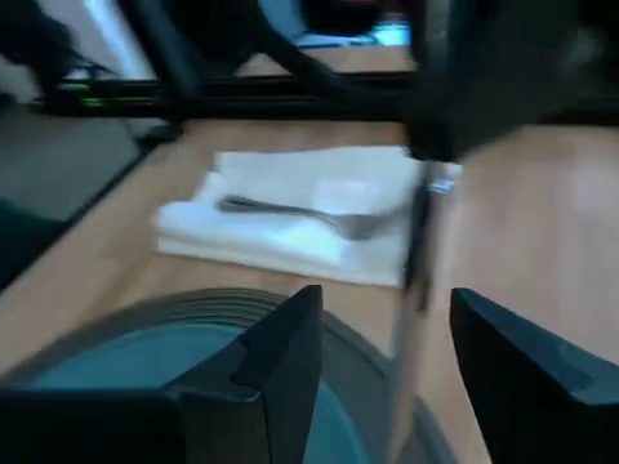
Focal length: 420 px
Checking: how far is the point at (599, 339) from the point at (152, 396)? Measure in inches. Number only.
9.9
Is distance camera to the point at (152, 396) smaller than 1 in?
Nope
Is the point at (599, 339) or the point at (148, 335) the nearer one?
point at (599, 339)
Which sits closer to the camera, the point at (249, 168) or the point at (61, 339), in this frame?
point at (61, 339)
Camera-to-point at (178, 108) range? Measure in inches. Number only.
21.3
Depth of the point at (234, 129) from the viewer? Measure in inches. Number only.
19.8
Give the 3D distance separating the point at (178, 108) and the point at (234, 129). Measure in inches. Number only.
3.6
